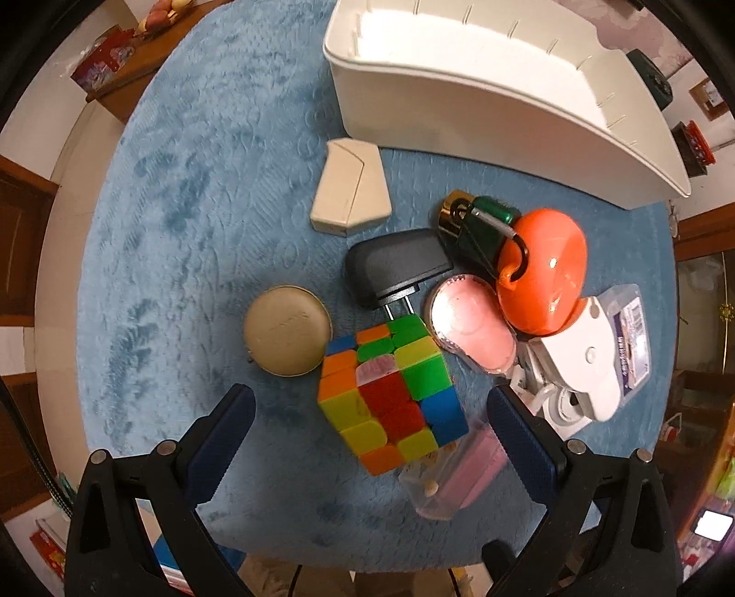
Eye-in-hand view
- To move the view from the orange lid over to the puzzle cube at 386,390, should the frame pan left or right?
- Left
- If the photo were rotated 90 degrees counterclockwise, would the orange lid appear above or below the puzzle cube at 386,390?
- Above
